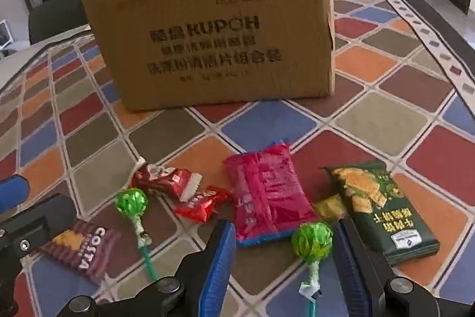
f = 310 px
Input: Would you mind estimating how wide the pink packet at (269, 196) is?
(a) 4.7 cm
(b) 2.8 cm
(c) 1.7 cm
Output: a
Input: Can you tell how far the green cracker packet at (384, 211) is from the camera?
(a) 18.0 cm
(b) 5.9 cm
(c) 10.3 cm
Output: a
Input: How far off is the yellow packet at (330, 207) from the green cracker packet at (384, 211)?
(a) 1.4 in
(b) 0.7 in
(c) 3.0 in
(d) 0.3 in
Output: a
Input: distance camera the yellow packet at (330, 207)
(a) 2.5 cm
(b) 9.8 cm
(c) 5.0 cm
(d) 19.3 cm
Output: d
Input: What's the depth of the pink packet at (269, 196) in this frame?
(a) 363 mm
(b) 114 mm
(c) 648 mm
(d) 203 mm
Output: d
